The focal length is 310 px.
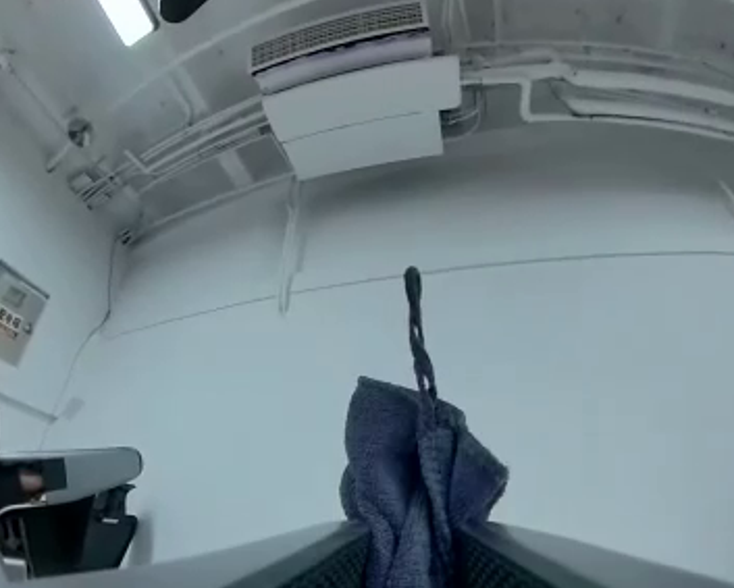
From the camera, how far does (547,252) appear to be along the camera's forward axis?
133.0 cm

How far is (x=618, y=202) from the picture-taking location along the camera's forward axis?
140.8 centimetres

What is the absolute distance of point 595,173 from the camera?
159.5cm

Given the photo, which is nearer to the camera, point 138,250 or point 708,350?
point 708,350

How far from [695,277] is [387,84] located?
172.6cm

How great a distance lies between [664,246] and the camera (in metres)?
1.162

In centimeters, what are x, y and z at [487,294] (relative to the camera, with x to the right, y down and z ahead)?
(51.1, -1.2, 128.4)

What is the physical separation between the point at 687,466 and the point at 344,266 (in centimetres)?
171.0

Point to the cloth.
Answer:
(412, 501)

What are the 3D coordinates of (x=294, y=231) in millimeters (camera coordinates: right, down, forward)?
(-424, -368, 1871)

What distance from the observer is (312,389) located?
4.122 ft

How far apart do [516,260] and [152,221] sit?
9.017 ft

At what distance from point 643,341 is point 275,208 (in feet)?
7.311

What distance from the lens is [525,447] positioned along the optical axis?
867 millimetres

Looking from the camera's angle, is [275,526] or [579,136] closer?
[275,526]

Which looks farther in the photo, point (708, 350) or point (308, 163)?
point (308, 163)

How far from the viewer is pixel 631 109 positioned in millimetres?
1196

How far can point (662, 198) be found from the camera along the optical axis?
134.7 cm
